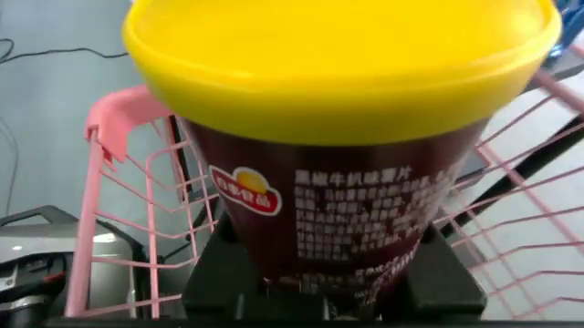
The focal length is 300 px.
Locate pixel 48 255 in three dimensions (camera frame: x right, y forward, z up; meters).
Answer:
(-0.522, 0.643, -0.199)

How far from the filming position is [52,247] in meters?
0.634

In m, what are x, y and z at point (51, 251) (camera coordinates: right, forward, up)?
(-0.510, 0.636, -0.189)

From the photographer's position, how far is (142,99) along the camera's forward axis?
20.8 cm

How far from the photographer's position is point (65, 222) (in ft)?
2.179

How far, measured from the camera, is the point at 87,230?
0.539 feet

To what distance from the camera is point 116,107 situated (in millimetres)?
203

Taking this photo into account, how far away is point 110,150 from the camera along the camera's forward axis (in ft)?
0.657

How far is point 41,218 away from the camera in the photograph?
680 millimetres

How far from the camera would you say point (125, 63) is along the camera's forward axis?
47.27 inches

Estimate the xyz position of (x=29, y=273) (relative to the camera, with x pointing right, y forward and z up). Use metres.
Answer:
(-0.547, 0.626, -0.232)

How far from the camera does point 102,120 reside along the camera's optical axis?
0.643 feet
